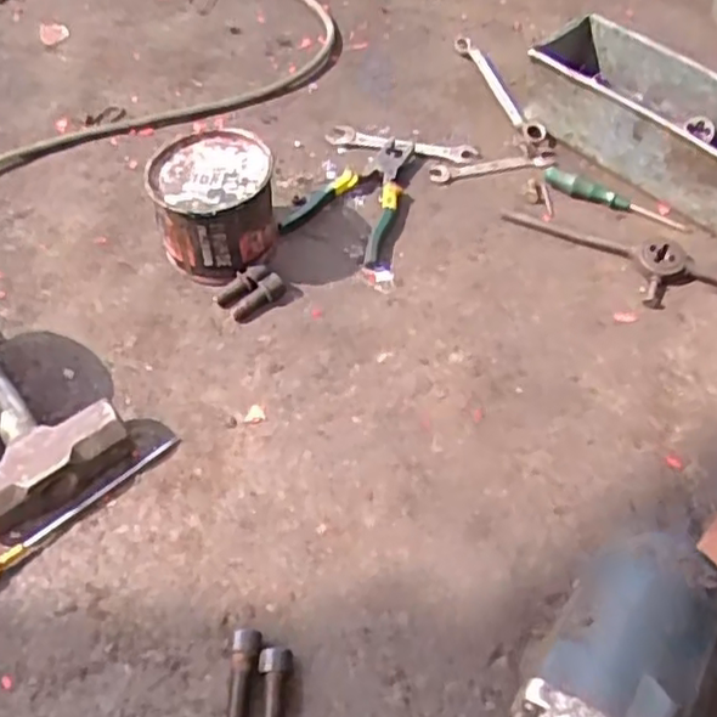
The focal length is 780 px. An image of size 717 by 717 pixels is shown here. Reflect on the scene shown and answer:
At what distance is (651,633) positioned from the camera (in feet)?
0.951

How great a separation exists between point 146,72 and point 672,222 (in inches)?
25.72

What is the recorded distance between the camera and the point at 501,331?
75.0cm

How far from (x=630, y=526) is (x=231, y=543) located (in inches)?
12.74

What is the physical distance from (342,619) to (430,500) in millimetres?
118

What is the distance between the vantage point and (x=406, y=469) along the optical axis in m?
0.670

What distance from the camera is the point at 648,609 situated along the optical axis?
295mm

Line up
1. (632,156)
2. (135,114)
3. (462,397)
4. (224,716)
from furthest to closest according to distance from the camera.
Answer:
(135,114)
(632,156)
(462,397)
(224,716)

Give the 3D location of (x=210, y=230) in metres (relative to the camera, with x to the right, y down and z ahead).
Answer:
(-0.137, -0.119, 0.721)

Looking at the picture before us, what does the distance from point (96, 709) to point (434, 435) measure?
1.079 feet

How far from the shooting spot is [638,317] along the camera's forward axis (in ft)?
2.458

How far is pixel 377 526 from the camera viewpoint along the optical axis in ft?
2.100

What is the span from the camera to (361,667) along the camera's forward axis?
58.8cm

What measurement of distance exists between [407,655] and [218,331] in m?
0.342

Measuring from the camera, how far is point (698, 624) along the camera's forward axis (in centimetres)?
29.0

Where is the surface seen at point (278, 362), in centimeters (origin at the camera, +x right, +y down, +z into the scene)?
(-7.5, 0.4, 73.6)

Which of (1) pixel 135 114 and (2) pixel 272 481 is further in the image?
(1) pixel 135 114

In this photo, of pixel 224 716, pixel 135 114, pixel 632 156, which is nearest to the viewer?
pixel 224 716

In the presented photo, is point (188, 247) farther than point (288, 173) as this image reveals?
No

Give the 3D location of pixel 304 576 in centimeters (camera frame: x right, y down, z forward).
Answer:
(-4.2, 17.0, 62.4)

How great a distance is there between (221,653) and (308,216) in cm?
43.3

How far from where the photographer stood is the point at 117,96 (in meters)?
0.944

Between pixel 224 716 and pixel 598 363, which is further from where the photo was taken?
pixel 598 363
